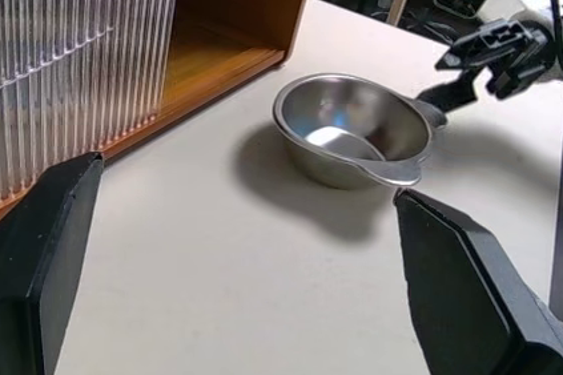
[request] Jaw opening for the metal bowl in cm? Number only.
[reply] 10.9
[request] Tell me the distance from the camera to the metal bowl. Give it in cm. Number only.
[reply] 43.9
